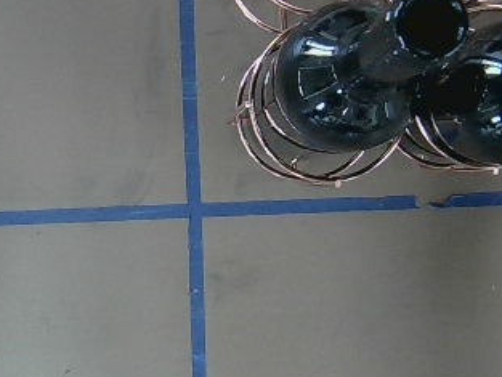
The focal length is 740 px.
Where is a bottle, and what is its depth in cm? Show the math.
Location: (347, 63)
Opposite edges: (360, 0), (387, 140)
Size in the image = sqrt((387 - 360)**2 + (140 - 0)**2) = 143 px
Actual size ~ 6.4 cm
Distance from the camera = focal length * actual size / size in the image = 740 * 6.4 / 143 = 33.1 cm
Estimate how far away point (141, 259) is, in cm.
51.2
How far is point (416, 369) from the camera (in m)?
0.519
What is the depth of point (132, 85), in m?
0.502
